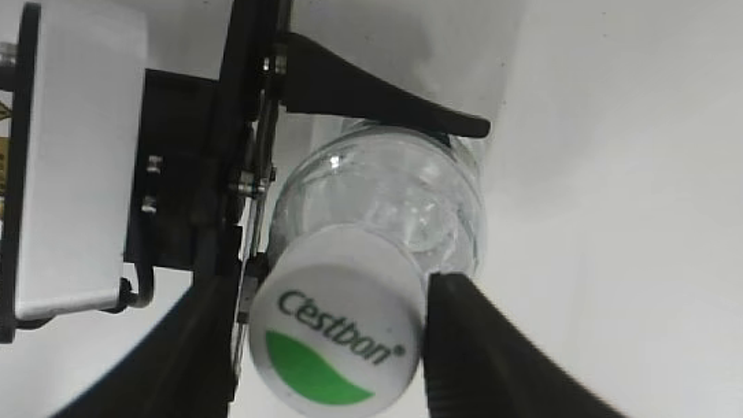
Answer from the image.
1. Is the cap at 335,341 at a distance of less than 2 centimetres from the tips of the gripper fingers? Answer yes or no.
Yes.
